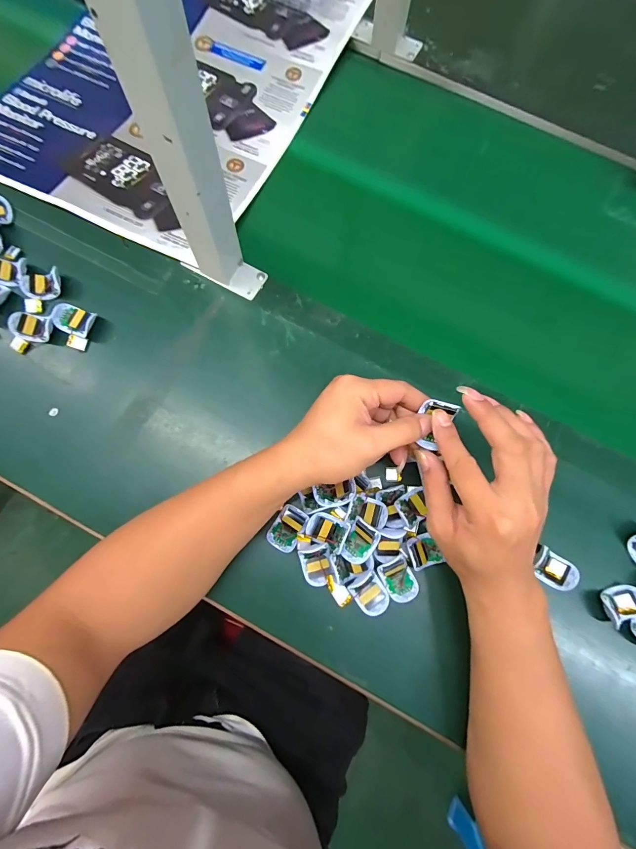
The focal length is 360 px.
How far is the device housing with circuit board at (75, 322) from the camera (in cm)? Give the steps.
Endpoints: (51, 311), (91, 328)
Physical size ≈ 4.9 cm
Size in the image = √((91 − 51)² + (328 − 311)²) = 43 px
Depth = focal length × physical size / size in the image = 360 × 4.9 / 43 = 41.0 cm
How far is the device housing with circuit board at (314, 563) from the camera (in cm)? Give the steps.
Endpoints: (315, 544), (315, 587)
Physical size ≈ 4.2 cm
Size in the image = 587 − 544 = 43 px
Depth = focal length × physical size / size in the image = 360 × 4.2 / 43 = 35.2 cm
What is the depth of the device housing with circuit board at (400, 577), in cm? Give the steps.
Endpoints: (389, 561), (409, 602)
Physical size ≈ 4.3 cm
Size in the image = √((409 − 389)² + (602 − 561)²) = 46 px
Depth = focal length × physical size / size in the image = 360 × 4.3 / 46 = 33.7 cm
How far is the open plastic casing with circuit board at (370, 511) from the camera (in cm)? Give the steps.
Endpoints: (352, 504), (387, 519)
Physical size ≈ 3.8 cm
Size in the image = √((387 − 352)² + (519 − 504)²) = 38 px
Depth = focal length × physical size / size in the image = 360 × 3.8 / 38 = 36.0 cm
